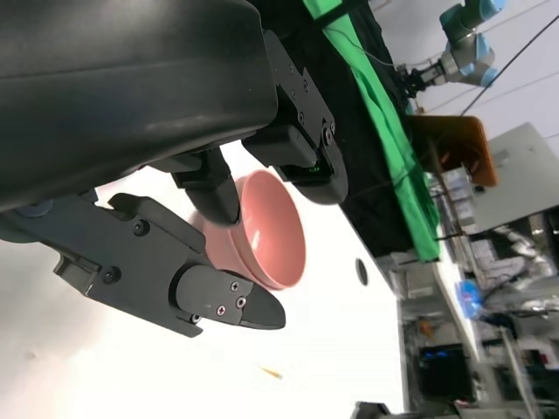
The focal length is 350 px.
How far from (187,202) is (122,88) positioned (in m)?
0.290

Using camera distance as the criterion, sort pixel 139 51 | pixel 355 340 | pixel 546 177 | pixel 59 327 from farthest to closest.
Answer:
pixel 546 177 → pixel 355 340 → pixel 59 327 → pixel 139 51

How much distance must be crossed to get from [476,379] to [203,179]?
2646 mm

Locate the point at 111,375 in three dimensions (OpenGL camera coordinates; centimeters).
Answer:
(-11.5, -11.1, -22.8)

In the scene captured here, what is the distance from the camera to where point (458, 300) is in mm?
1326

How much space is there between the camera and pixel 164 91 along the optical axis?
6.6cm

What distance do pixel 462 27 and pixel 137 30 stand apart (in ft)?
4.430

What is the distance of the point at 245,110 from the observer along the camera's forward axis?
83mm

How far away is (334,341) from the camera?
507 millimetres

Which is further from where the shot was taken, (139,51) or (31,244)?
(31,244)

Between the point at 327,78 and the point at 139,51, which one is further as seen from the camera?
the point at 327,78

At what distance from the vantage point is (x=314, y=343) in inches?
18.12

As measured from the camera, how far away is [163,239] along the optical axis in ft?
0.309

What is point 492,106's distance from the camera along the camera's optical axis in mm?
2008

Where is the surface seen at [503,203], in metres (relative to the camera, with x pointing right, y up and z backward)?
(0.827, 0.021, -1.294)

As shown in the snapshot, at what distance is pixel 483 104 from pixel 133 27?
2363 millimetres

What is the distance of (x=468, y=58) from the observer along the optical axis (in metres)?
1.197

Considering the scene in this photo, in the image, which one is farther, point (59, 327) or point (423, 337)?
point (423, 337)

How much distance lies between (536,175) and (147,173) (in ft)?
4.774

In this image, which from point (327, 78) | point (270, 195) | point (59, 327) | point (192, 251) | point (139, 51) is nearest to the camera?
point (139, 51)

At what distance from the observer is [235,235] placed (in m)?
0.283

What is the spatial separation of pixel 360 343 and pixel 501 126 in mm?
1997

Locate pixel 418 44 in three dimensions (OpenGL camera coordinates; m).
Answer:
(0.648, 0.794, -1.654)
